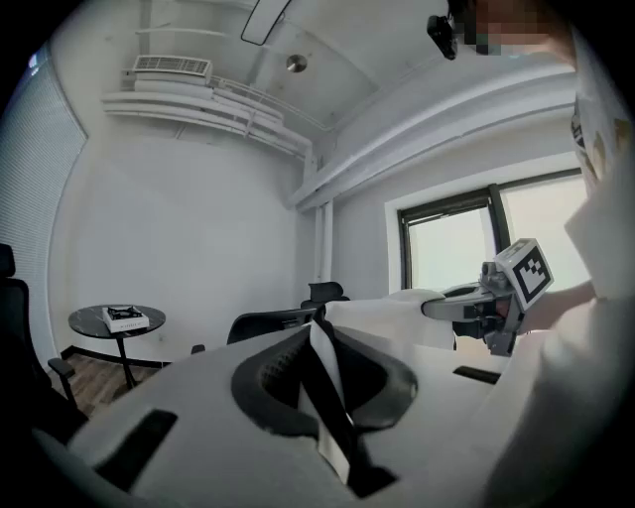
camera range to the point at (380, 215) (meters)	1.42
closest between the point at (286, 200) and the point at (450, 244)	point at (450, 244)
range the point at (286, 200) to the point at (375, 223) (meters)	1.29
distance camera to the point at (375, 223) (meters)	1.46
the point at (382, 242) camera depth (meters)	1.38
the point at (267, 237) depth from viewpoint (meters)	1.86
